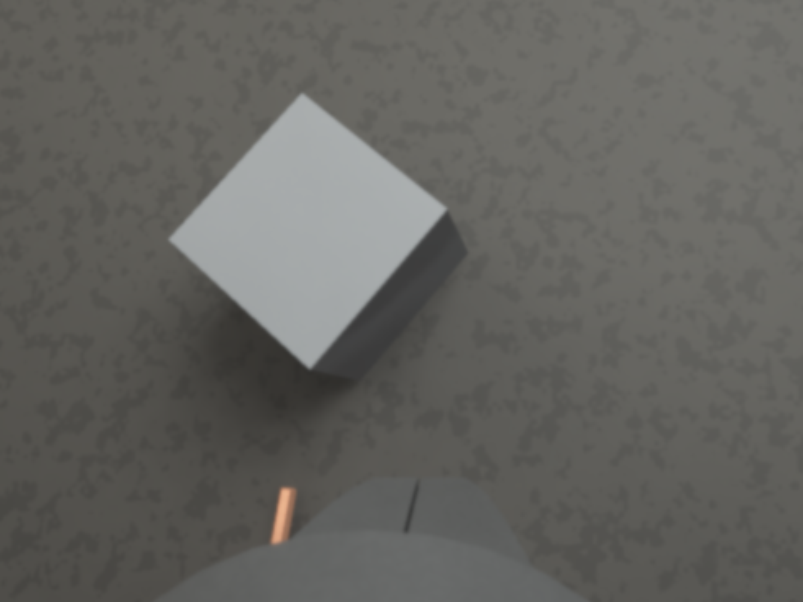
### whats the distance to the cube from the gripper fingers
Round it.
about 2 inches

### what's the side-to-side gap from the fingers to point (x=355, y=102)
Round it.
left by 1 inch

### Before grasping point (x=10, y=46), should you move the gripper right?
no

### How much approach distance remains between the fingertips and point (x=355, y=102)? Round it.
about 3 inches

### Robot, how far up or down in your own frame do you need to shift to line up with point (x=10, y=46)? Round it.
up by 3 inches

